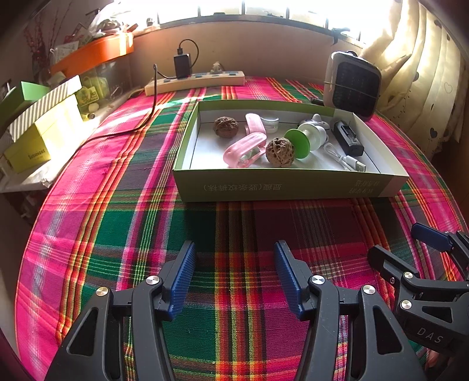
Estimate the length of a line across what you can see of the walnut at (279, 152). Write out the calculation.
Real size: about 2.7 cm
Edge pixels: (265, 152), (294, 152)
Size in the image = 294 - 265 = 29 px
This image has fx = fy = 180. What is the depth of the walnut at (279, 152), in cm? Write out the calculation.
Depth = focal length * real size / size in the image = 180 * 2.7 / 29 = 16.8 cm
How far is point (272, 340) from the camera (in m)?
0.085
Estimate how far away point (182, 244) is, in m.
0.128
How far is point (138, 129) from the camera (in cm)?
23.5
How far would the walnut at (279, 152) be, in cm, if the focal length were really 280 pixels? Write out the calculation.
Depth = focal length * real size / size in the image = 280 * 2.7 / 29 = 26.1 cm
